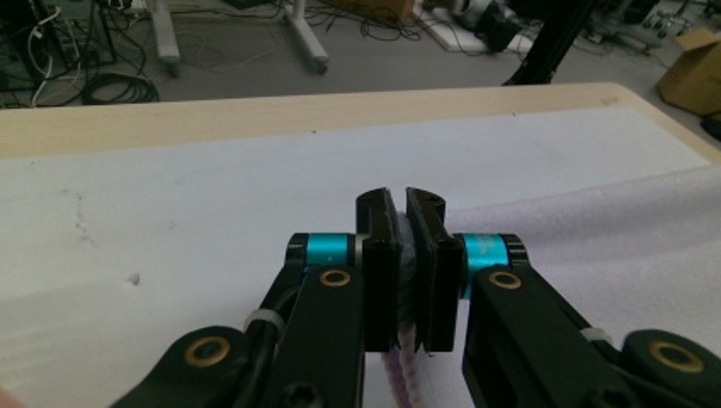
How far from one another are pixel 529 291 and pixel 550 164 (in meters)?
0.276

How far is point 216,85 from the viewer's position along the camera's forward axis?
1.365 meters

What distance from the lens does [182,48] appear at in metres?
1.482

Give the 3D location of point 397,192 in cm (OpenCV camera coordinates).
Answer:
(2.4, -0.7, 24.3)

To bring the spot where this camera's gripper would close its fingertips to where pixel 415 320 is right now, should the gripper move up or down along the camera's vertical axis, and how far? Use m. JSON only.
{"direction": "down", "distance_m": 0.020}

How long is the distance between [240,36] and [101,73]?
0.612m

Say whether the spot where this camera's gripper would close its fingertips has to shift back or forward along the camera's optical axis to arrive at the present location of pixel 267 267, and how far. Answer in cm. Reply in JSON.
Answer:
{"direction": "forward", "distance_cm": 7.3}

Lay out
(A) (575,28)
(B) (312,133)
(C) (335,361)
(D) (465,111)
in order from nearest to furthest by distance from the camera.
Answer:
1. (C) (335,361)
2. (B) (312,133)
3. (D) (465,111)
4. (A) (575,28)

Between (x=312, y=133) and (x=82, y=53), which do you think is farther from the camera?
(x=82, y=53)

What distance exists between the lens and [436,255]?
0.076 m

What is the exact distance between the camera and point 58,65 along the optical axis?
3.864 feet

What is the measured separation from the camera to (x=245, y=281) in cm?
17.9

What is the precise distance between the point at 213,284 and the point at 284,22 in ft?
6.293

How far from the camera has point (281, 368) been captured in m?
0.050

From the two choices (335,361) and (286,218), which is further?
(286,218)

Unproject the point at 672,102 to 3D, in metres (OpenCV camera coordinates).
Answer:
(1.855, -0.602, 2.179)

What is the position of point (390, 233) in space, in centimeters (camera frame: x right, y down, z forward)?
(0.7, 0.7, 8.2)

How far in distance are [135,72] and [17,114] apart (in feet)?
4.242

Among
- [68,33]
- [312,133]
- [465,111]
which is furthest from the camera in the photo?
[68,33]

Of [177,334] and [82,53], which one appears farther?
[82,53]

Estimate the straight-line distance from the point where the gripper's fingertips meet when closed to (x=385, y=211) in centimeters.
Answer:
2.2

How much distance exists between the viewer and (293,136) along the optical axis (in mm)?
258

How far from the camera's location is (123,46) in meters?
1.383

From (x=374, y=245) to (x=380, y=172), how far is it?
0.583 feet

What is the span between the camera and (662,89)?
2240mm

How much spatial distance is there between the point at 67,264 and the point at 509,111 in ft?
1.239

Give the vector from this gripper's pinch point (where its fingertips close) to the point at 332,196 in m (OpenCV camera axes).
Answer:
(-0.027, -0.012, 0.115)
